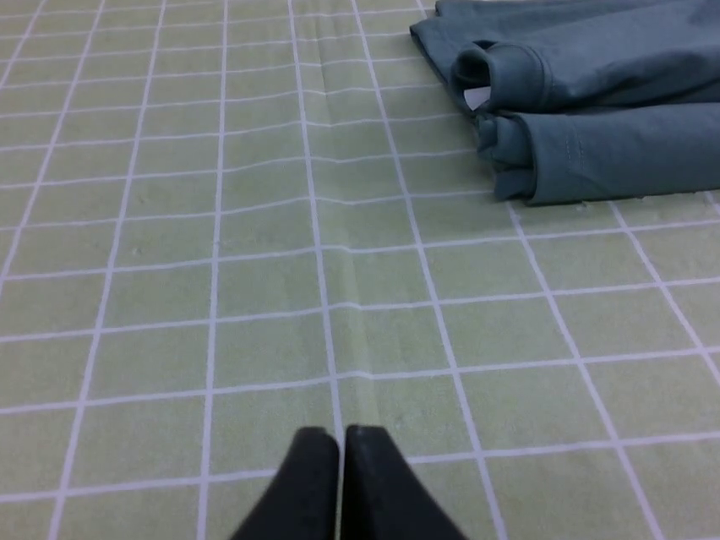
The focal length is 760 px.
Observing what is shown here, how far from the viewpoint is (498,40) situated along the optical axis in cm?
49.7

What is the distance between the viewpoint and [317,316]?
1.036 feet

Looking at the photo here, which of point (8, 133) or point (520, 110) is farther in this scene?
point (8, 133)

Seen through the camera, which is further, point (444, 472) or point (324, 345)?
point (324, 345)

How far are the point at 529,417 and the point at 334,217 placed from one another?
0.14 meters

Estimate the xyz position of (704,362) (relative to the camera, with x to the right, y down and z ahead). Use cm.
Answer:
(13.0, 3.5, 29.5)

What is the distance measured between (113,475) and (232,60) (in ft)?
1.07

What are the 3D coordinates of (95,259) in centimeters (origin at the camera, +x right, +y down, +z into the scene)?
(-12.2, -0.5, 34.7)

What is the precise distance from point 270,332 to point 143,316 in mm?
56

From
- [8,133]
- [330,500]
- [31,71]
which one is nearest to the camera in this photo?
[330,500]

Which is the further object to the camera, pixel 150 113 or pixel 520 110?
pixel 150 113

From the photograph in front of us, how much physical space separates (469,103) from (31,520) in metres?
0.28

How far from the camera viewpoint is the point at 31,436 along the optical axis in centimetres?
27.0

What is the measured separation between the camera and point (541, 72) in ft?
1.23

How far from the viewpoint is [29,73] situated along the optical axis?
1.629ft

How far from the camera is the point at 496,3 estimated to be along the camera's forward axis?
1.768ft

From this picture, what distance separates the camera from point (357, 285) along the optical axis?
13.04 inches

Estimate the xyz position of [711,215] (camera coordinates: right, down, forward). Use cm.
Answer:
(16.3, -2.5, 36.6)

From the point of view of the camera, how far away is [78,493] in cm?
25.2

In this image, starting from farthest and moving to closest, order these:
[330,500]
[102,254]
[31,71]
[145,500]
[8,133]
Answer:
[31,71]
[8,133]
[102,254]
[145,500]
[330,500]

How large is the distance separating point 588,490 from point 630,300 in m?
0.10

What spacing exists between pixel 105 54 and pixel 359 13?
0.18 meters

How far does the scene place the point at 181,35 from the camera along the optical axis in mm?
540
